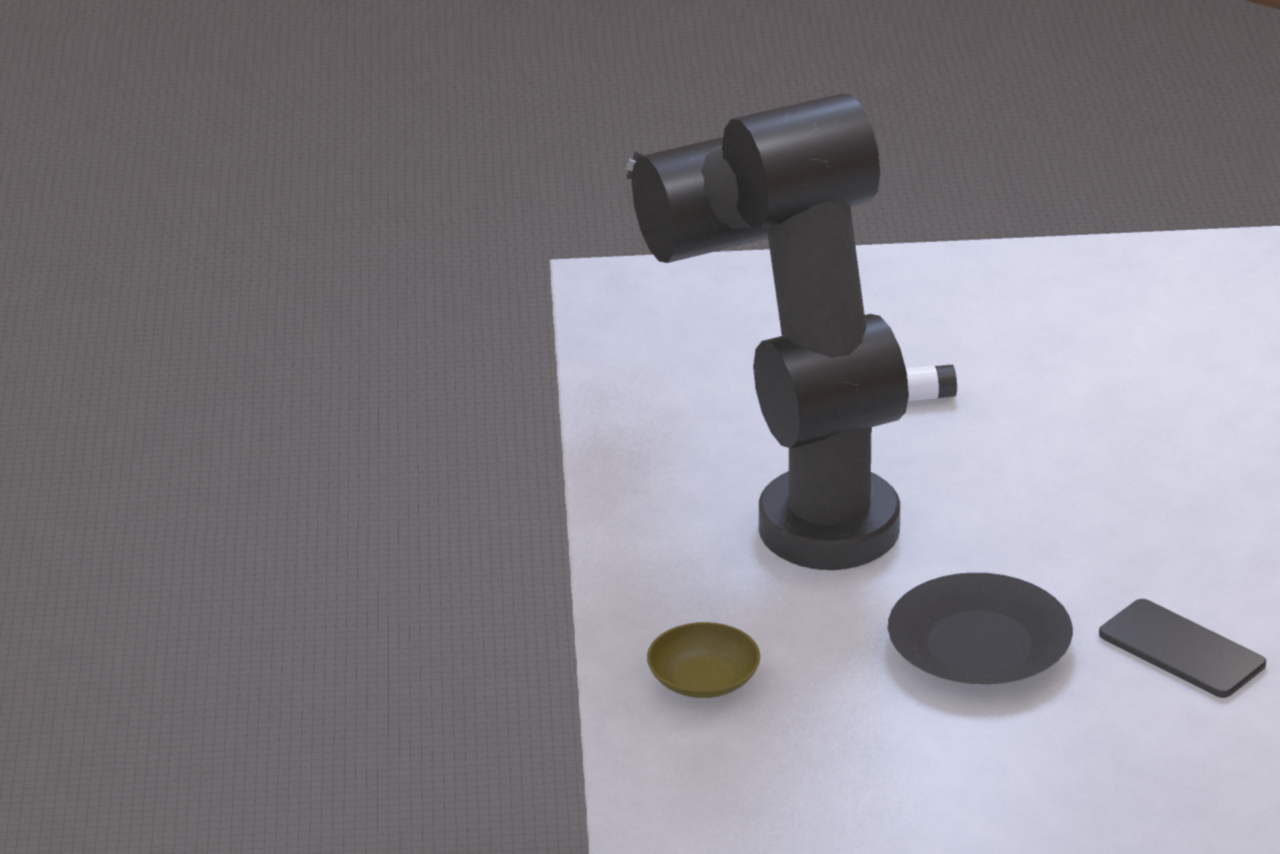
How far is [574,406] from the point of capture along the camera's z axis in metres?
3.903

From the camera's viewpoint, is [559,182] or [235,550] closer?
[235,550]

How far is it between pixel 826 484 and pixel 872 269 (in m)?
0.524

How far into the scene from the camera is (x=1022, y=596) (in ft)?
11.808

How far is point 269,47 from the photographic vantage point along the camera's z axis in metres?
5.914

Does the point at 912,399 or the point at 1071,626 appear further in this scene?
the point at 912,399

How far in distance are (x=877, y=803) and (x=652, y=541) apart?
1.450ft

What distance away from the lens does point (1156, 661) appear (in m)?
3.526

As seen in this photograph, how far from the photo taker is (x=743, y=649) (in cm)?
354.1

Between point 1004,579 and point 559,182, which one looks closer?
point 1004,579

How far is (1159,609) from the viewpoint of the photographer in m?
3.589

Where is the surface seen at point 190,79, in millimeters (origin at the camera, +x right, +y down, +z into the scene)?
(-680, -526, 5835)

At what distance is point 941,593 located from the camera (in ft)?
11.830

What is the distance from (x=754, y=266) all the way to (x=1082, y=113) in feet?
5.544

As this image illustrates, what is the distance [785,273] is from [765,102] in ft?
7.248

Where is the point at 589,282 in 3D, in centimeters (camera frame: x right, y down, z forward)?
(-5.4, -15.4, 409.8)

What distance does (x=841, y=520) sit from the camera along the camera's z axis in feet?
12.019
